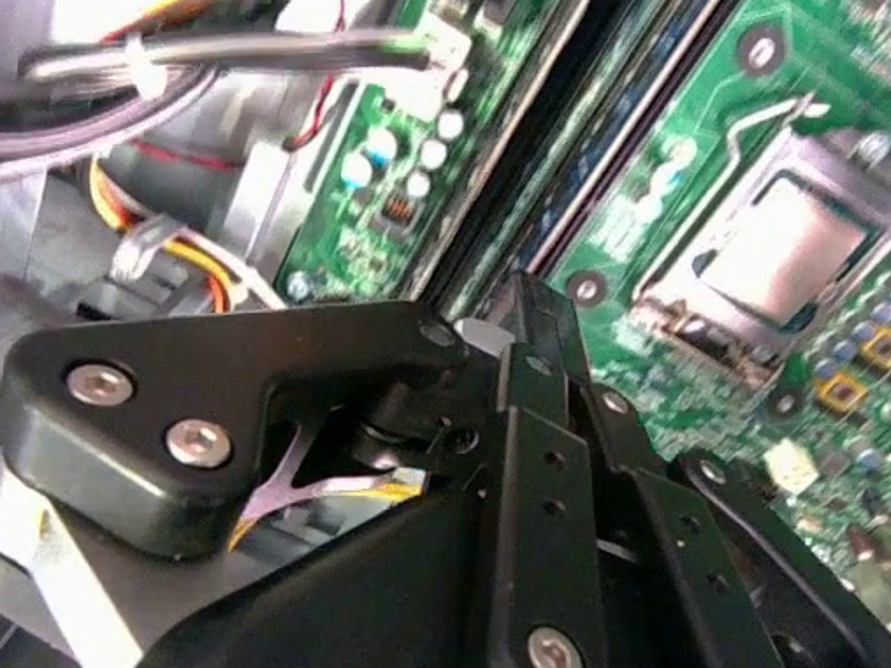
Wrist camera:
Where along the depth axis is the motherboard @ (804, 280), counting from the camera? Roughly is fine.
19cm
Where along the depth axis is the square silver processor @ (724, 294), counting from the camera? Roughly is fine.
20cm
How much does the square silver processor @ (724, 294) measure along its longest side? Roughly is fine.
7cm
